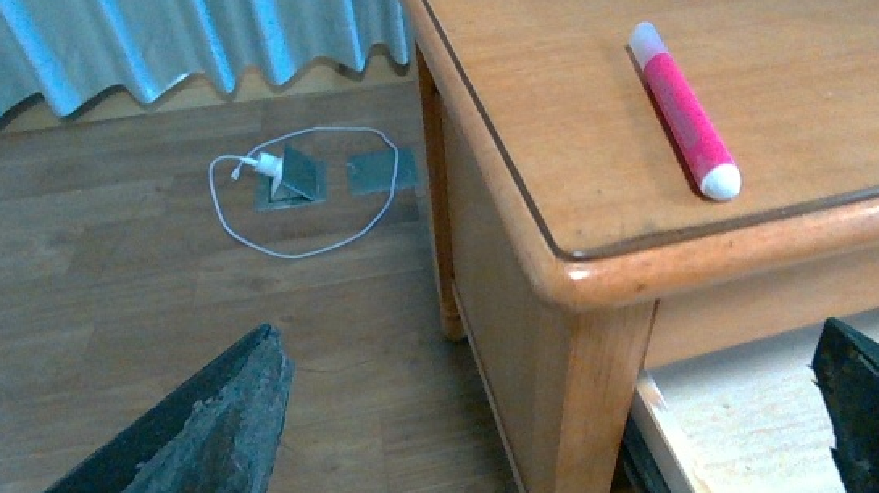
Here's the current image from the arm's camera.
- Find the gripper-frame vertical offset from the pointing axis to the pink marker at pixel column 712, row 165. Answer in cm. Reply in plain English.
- The TCP, moving up or down in the tool frame to center on the pink marker at pixel column 712, row 165, needs to go 3.7 centimetres down.
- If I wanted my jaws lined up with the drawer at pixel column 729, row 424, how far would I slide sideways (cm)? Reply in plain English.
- The off-center distance of the drawer at pixel column 729, row 424 from the gripper centerline is 14.7 centimetres right.
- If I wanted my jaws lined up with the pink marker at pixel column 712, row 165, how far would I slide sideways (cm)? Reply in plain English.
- The off-center distance of the pink marker at pixel column 712, row 165 from the gripper centerline is 8.2 centimetres right.
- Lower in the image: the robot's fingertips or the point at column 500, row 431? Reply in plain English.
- In the image, the point at column 500, row 431 appears lower than the robot's fingertips.
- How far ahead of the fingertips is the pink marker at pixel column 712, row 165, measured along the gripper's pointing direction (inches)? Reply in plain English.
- To be level with the pink marker at pixel column 712, row 165, the gripper must still advance 6.0 inches.
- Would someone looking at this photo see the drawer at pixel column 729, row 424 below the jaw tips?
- Yes.
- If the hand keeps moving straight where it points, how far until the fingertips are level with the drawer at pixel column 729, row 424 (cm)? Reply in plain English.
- Moving straight along its axis, the tool tip reaches the level of the drawer at pixel column 729, row 424 after 20.6 centimetres.
